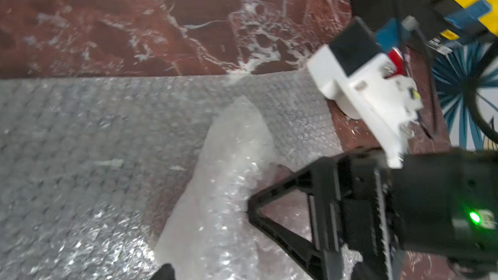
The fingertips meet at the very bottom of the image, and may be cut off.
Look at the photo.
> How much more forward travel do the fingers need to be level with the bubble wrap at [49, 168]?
~9.0 centimeters
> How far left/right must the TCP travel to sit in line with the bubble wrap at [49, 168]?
left: 15.7 centimeters
